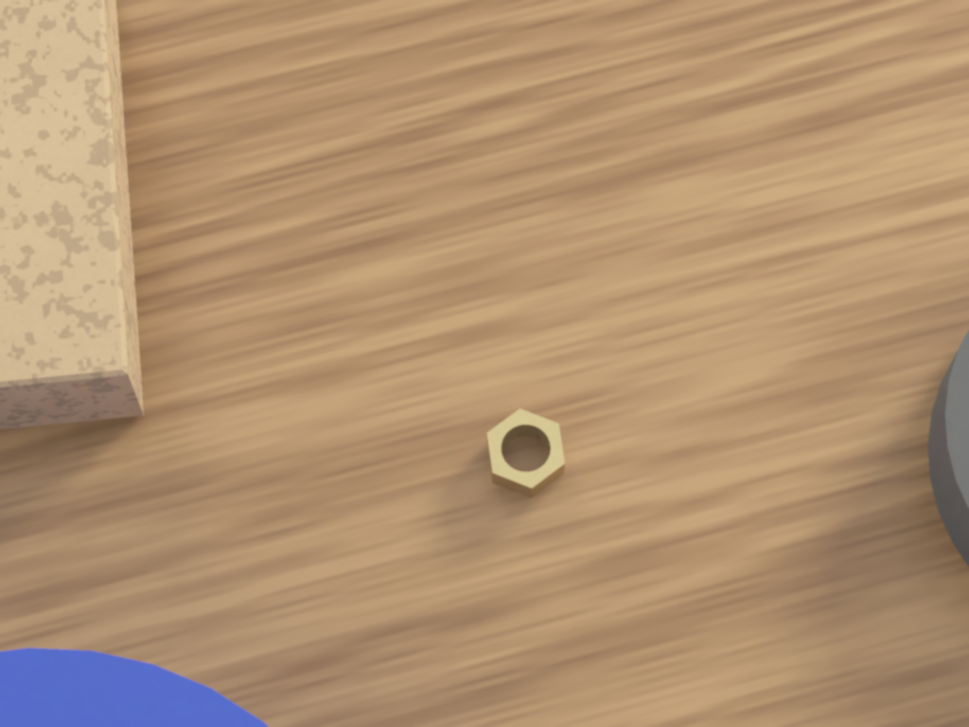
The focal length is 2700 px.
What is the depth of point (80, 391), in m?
0.467
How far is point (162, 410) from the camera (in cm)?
48.4
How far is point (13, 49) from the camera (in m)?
0.480
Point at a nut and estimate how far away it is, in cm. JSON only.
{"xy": [532, 429], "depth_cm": 47.8}
